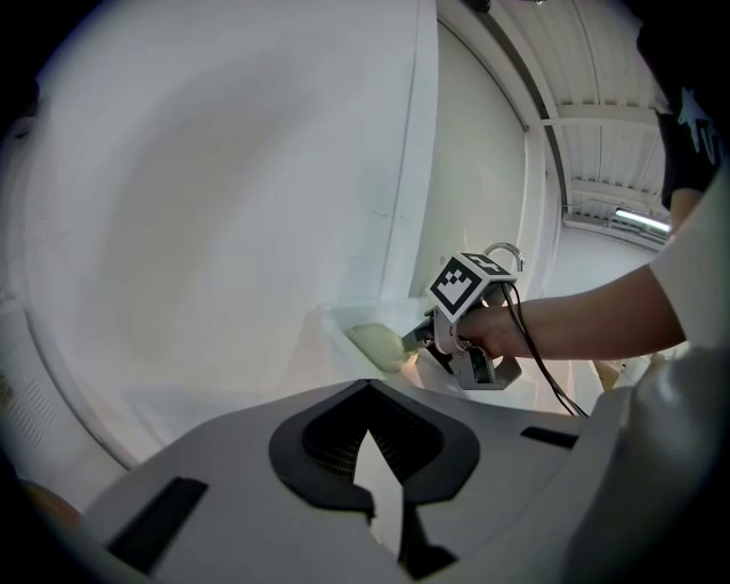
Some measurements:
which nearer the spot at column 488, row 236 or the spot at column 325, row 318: The spot at column 325, row 318.
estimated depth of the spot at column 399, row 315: 414 millimetres.
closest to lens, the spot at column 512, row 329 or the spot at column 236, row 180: The spot at column 512, row 329.
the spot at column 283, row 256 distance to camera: 283 millimetres.
